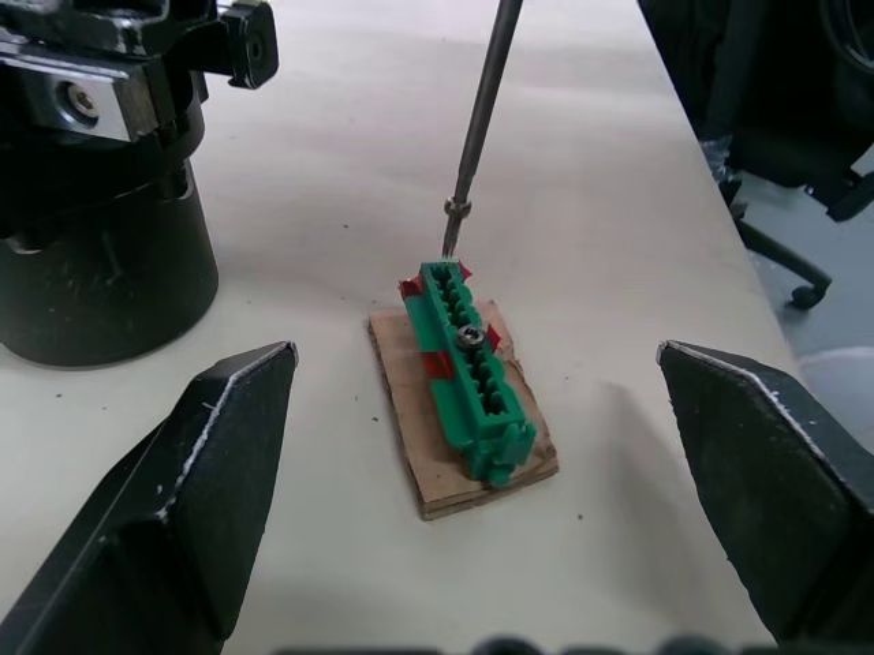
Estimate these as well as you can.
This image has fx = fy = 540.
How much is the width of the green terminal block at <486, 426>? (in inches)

~0.5 in

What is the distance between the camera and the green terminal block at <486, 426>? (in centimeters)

~8.8 cm

